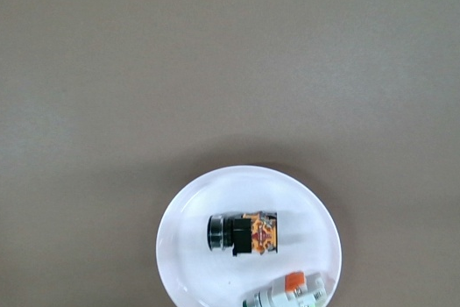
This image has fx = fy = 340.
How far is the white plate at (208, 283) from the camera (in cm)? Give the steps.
Real size ≈ 18.5 cm
Edge pixels: (156, 253), (340, 253)
Apparent size = 340 - 156 = 184 px
Depth = focal length · real size / apparent size = 340 · 18.5 / 184 = 34.2 cm
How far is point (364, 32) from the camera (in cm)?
30.1
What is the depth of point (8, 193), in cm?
36.6
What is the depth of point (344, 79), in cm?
31.0
